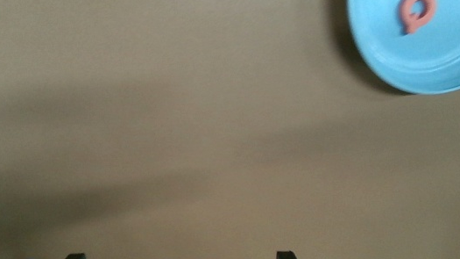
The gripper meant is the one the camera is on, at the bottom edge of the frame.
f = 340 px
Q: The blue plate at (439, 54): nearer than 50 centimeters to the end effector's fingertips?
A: Yep
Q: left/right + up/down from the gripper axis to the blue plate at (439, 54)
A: 24.4 centimeters to the right and 11.8 centimeters up
